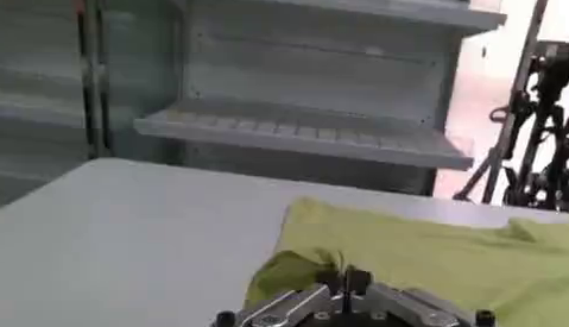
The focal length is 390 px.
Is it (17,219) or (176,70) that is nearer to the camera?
(17,219)

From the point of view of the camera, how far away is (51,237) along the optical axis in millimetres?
385

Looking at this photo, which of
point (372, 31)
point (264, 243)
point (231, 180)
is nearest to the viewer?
point (264, 243)

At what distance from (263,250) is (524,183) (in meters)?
1.01

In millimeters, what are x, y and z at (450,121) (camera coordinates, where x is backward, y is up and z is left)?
(-1362, 149, -596)

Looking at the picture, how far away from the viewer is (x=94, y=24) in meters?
0.90

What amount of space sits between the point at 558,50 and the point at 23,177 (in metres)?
1.80

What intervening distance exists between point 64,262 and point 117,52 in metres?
0.74

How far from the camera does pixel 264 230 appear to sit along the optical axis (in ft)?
1.41

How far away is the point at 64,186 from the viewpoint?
49.8 cm

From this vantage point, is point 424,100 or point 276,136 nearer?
point 276,136

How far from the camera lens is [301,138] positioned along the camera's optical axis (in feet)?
3.45

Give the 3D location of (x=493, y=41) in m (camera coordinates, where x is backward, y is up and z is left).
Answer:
(-1.335, 0.432, -0.738)

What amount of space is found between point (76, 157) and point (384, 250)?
4.457 feet

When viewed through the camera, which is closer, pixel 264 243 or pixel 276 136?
pixel 264 243

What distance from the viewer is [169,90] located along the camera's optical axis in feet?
4.30

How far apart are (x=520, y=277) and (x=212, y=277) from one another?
11.93 inches

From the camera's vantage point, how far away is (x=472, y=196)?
1396 mm

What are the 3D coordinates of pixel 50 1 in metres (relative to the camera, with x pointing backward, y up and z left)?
(-1.365, 0.523, 0.757)

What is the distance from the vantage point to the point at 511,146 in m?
1.23

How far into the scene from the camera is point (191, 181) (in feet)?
1.78

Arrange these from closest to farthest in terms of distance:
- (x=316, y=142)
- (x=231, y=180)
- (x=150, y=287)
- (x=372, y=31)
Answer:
(x=150, y=287)
(x=231, y=180)
(x=316, y=142)
(x=372, y=31)

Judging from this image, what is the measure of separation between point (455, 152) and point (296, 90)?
574 mm
